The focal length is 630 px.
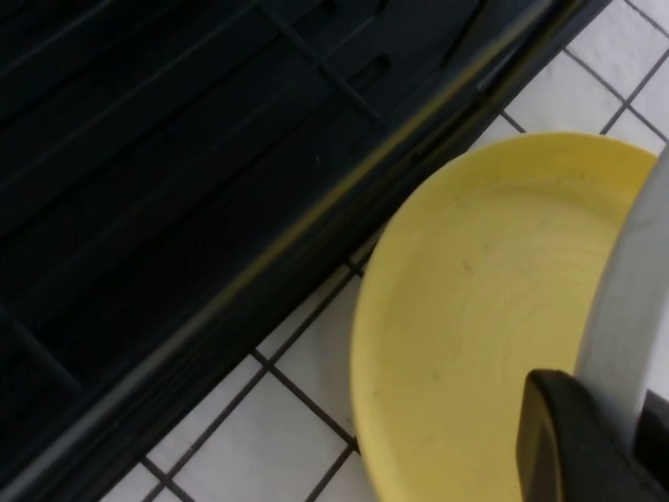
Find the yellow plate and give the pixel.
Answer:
(470, 315)

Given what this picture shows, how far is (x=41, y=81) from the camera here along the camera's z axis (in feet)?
0.806

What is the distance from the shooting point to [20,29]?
0.249 metres

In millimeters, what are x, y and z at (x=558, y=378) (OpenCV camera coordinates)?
(38, 21, 109)

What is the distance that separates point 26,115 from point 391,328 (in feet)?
0.529

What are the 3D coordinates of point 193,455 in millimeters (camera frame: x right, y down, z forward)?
(-51, 71, 228)

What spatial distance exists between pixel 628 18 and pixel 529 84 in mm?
84

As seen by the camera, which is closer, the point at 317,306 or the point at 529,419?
the point at 529,419

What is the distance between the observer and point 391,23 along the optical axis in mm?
298

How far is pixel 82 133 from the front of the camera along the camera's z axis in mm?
244

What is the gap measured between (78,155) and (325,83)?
10.7 centimetres

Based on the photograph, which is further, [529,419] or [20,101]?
[20,101]

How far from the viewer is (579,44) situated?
1.087 feet

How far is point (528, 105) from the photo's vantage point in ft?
1.014

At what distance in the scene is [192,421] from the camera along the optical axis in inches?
9.09

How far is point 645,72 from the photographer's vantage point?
0.336 metres

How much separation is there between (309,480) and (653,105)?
0.254 meters

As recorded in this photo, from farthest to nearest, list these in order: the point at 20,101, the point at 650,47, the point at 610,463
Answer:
1. the point at 650,47
2. the point at 20,101
3. the point at 610,463
